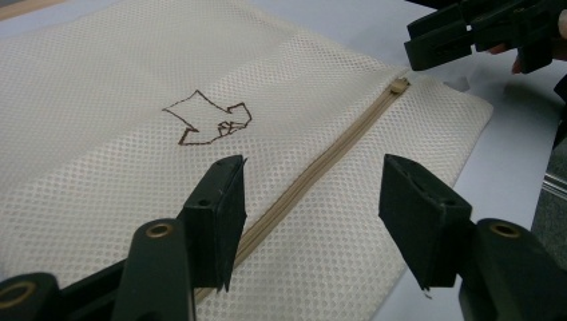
[request] Please tell me the depth of the zipper at column 314, row 178 as seen from the camera.
[reply] 18.3 centimeters.
[request] Which one is less deep in the scene, the point at column 175, row 63 or the point at column 391, row 297?
[reply] The point at column 391, row 297.
[request] need distance the zipper at column 314, row 178 to the point at column 447, row 110
[reply] 13.2 centimeters.
[request] Q: distance between the point at column 175, row 63 and the point at column 161, row 131?
[reply] 8.6 centimeters.
[request] Which is nearer to the camera, would you say: the point at column 161, row 131 or the point at column 341, row 214?
[reply] The point at column 341, row 214.
[request] Is it more than 50 centimeters from the camera to the point at column 447, row 110?
[reply] No.
[request] What's the depth of the point at column 146, row 102 in this frame?
[reply] 22.4 centimeters.
